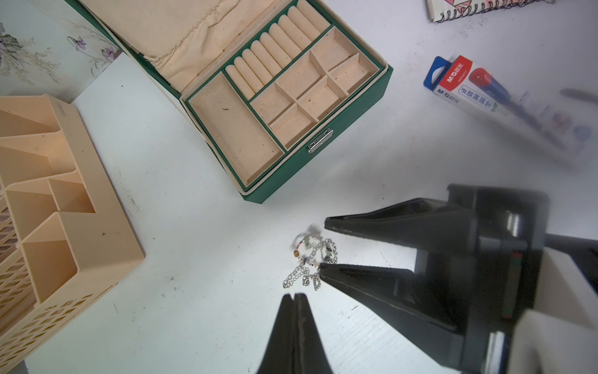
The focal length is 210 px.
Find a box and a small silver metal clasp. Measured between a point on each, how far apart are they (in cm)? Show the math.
Box: at (296, 78), depth: about 28.0 cm
Small silver metal clasp: at (327, 134), depth: about 25.7 cm
Gap in the image plane: about 8.4 cm
Depth gap = 28.0 - 25.7 = 2.3 cm
Distance = sqrt(gap in the image plane^2 + depth gap^2) = sqrt(8.4^2 + 2.3^2) = 8.7 cm
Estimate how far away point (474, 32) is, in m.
0.29
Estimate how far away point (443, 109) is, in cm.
28.3
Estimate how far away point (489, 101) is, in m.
0.26
